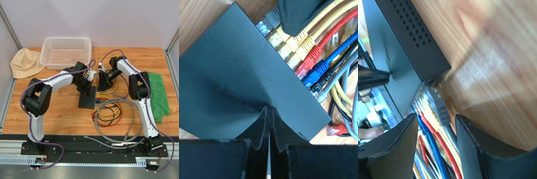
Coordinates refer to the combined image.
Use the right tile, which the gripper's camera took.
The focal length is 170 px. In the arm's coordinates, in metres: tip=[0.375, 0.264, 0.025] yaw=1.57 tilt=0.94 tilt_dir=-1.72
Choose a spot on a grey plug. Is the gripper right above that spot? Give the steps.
Grey plug: at (438, 106)
Spot straight below the gripper: (442, 114)
Gap right in the picture ≈ -0.003 m
Gap up in the picture ≈ 0.008 m
Picture right, in the arm's axes = (cos(yaw), sin(yaw)) = (cos(1.57), sin(1.57)) = (0.001, 1.000)
Picture up, in the arm's axes = (-sin(yaw), cos(yaw)) = (-1.000, 0.001)
Move = gap right * picture right + gap up * picture up = -0.003 * (0.001, 1.000) + 0.008 * (-1.000, 0.001) = (-0.008, -0.003) m
Target = tip + move = (0.375, 0.264) + (-0.008, -0.003) = (0.367, 0.261) m
Distance to move = sqrt((-0.008)^2 + (-0.003)^2) = 0.009 m
Lined up (within 0.02 m)? 0.009 < 0.02, so yes
